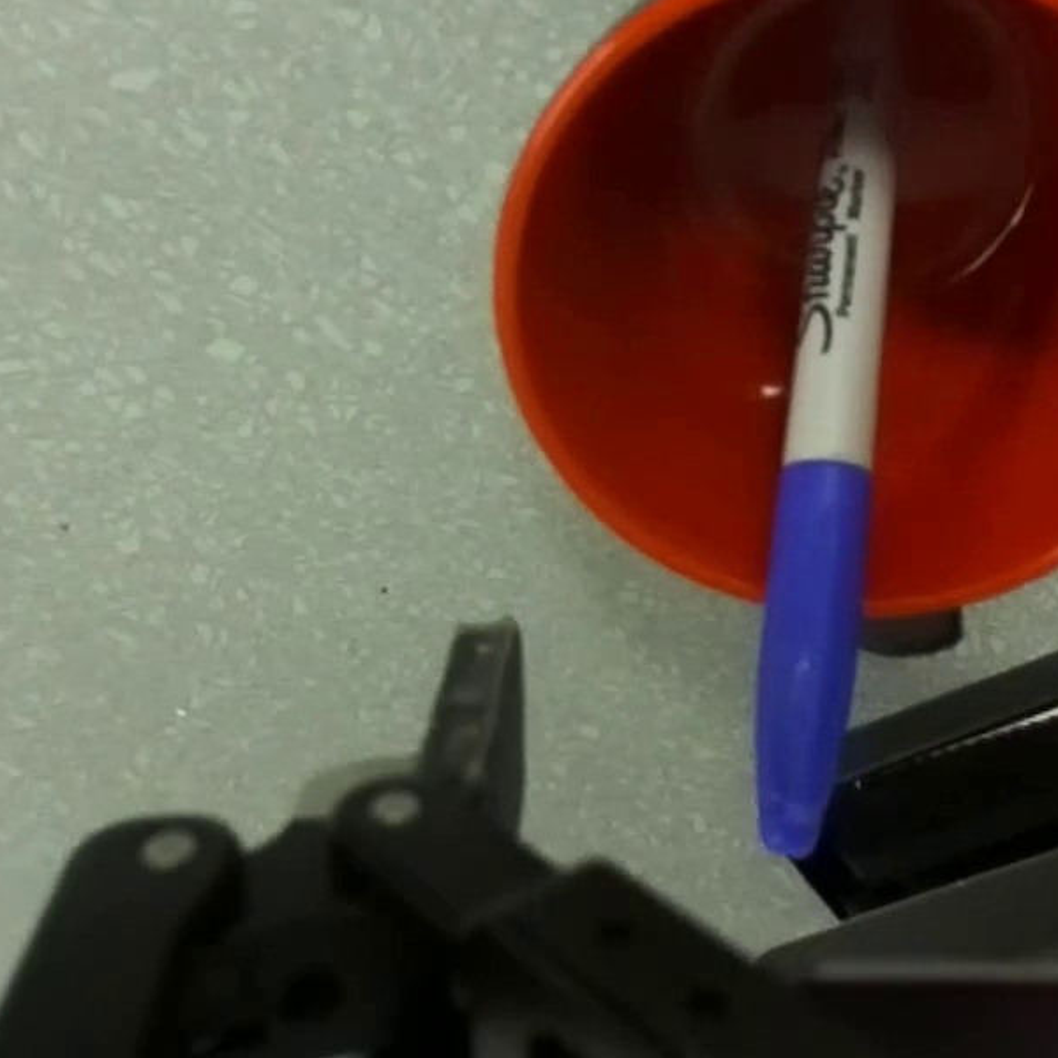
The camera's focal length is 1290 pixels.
grip width for the pen at 822,579 (millimeters) = 12
longest extent of the pen at 822,579 (millimeters) = 106
depth to the pen at 822,579 (millimeters) = 168
